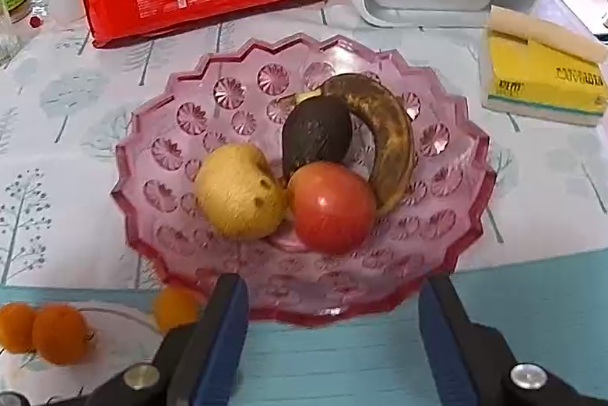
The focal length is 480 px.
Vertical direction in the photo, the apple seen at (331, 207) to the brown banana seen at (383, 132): up.
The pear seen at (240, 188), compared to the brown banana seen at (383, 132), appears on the left side in the image.
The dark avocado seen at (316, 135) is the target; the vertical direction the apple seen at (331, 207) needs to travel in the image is up.
